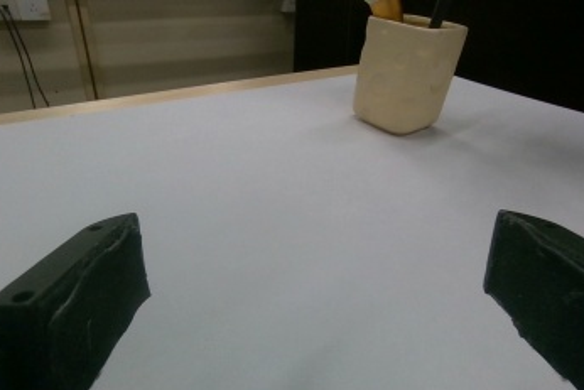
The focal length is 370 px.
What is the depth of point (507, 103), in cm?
52.3
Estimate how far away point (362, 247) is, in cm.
24.4
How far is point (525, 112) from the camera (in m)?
0.502
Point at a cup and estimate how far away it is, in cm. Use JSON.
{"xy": [410, 51], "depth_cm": 34.8}
